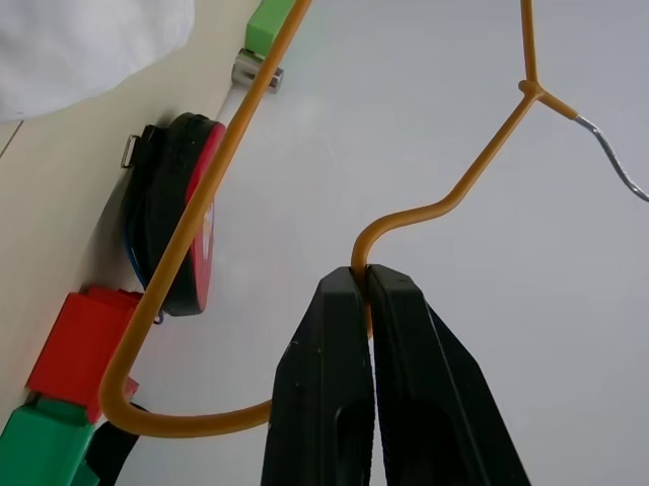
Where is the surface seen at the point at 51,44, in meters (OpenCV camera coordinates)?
(-0.147, -0.108, 0.216)

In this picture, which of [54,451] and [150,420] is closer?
[150,420]

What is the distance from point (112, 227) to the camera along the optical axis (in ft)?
1.503

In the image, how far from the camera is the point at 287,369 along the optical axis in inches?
2.56

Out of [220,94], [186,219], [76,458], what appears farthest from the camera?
[220,94]

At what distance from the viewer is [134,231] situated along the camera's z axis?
0.413 metres

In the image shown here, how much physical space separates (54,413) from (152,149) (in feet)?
0.959

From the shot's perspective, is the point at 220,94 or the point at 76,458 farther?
the point at 220,94

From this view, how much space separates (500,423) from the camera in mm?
59

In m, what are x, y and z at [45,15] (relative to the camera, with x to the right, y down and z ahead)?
(-0.144, -0.118, 0.206)

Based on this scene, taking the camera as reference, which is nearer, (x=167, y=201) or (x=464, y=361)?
(x=464, y=361)

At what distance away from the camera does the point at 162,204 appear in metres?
0.403

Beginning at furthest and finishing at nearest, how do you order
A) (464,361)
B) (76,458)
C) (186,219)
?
(76,458) → (186,219) → (464,361)

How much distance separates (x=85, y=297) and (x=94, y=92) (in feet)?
0.763

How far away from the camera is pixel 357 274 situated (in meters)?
0.097

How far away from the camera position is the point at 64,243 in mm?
367

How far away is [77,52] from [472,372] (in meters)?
0.282

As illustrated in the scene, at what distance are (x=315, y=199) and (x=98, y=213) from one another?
37.9 centimetres

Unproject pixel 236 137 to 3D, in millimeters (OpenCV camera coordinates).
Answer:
(-22, -28, 106)

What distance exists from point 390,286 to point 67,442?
446 mm

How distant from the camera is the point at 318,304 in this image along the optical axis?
0.076 meters

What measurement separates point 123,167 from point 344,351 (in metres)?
0.426

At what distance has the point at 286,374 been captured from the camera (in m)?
0.064
